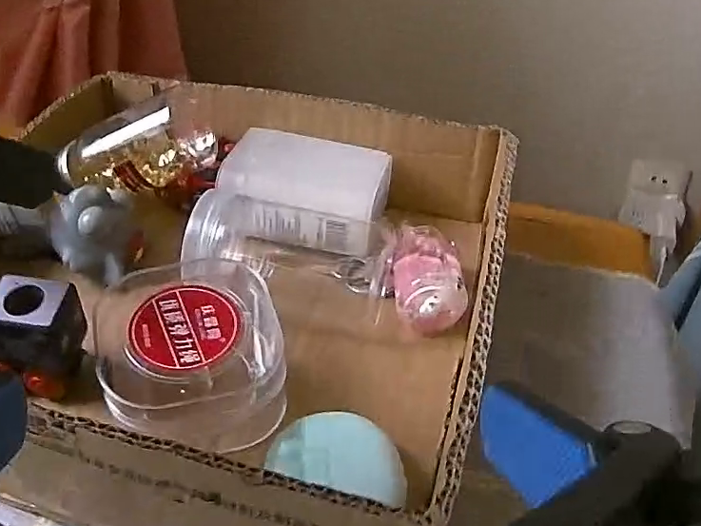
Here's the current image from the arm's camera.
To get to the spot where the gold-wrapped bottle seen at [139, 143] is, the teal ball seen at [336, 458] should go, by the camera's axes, 89 mm left, 124 mm up and 123 mm forward.
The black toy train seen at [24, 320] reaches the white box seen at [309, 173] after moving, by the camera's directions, 120 mm right, 63 mm up and 104 mm forward.
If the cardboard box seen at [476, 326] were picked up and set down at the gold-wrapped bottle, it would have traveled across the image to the left.
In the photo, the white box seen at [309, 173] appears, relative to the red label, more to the right.
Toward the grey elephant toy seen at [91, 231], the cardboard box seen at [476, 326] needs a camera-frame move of 157 mm left, 32 mm up and 89 mm forward.
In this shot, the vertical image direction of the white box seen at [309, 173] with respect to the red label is up.
